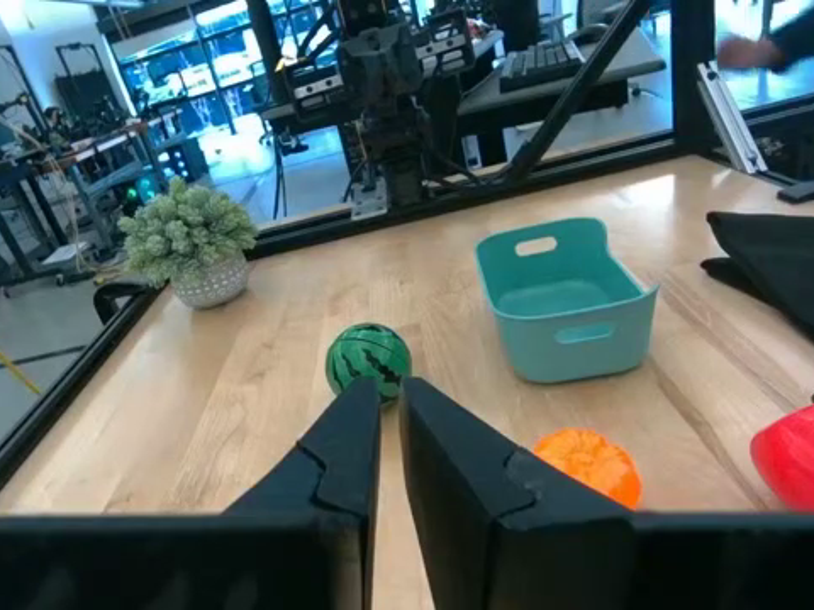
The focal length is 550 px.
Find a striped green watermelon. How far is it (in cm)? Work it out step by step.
Position in the image: (368, 349)
Opposite edges: (328, 353), (408, 367)
Size in the image = √((408 − 328)² + (367 − 353)²) = 81 px
Physical size ≈ 5.5 cm
Depth = focal length × physical size ÷ size in the image = 550 × 5.5 ÷ 81 = 37.3 cm
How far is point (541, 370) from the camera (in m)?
0.352
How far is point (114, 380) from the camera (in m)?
0.560
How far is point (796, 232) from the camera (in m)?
0.405
